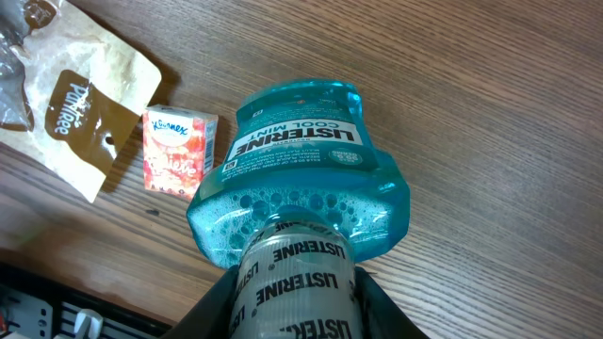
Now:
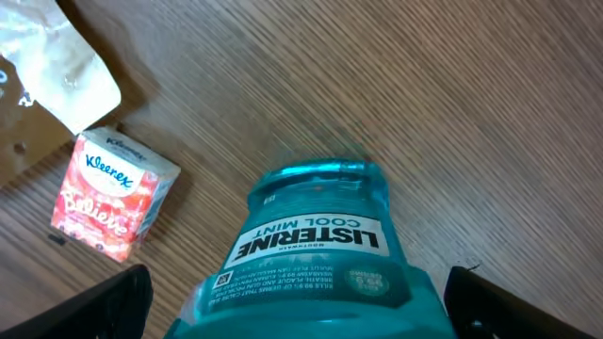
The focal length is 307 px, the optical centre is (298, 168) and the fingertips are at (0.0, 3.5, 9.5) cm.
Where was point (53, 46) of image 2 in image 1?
[108, 55]
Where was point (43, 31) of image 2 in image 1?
[101, 46]
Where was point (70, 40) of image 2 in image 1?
[117, 47]
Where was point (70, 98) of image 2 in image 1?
[129, 89]
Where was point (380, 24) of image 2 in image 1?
out of view
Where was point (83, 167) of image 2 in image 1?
[152, 131]
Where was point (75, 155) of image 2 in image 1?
[145, 126]
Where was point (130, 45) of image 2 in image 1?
[154, 38]
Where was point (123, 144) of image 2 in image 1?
[173, 109]
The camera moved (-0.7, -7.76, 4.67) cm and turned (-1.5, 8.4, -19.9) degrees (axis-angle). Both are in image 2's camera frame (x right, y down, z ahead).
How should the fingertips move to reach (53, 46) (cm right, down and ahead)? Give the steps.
Same point in image 1: (108, 55)
Lens distortion: small
Without the rotation = (108, 55) rotated by (1.5, -8.4, 19.9) degrees = (97, -39)
Parallax in y = -39 − 46 = -85 px
Pixels from centre = -39 − 168 = -207 px
Depth = (focal length × move down − pixels from centre × move ahead) / parallax = (307 × (-7.76) − (-207) × 4.67) / (-85) = (-2382.32 − (-966.69)) / (-85) = -1415.63 / (-85) = 16.7 cm
Right of the camera ≈ -13.6 cm
Down from the camera ≈ -6.7 cm
Offset = (right, down, depth) − fingertips = (-13.6, -6.7, 16.7) − (0.0, 3.5, 9.5) = (-13.6, -10.2, 7.2) cm
Between the fingers? no
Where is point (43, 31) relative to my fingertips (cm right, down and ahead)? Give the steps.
Same point in image 1: (101, 46)
Lens distortion: small
Without the rotation = (101, 46) rotated by (1.5, -8.4, 19.9) degrees = (92, -52)
Parallax in y = -52 − 31 = -83 px
Pixels from centre = -52 − 168 = -220 px
Depth = (focal length × move down − pixels from centre × move ahead) / parallax = (307 × (-7.76) − (-220) × 4.67) / (-83) = (-2382.32 − (-1027.4)) / (-83) = -1354.92 / (-83) = 16.3 cm
Right of the camera ≈ -13.7 cm
Down from the camera ≈ -7.4 cm
Offset = (right, down, depth) − fingertips = (-13.7, -7.4, 16.3) − (0.0, 3.5, 9.5) = (-13.7, -10.9, 6.8) cm
Between the fingers? no
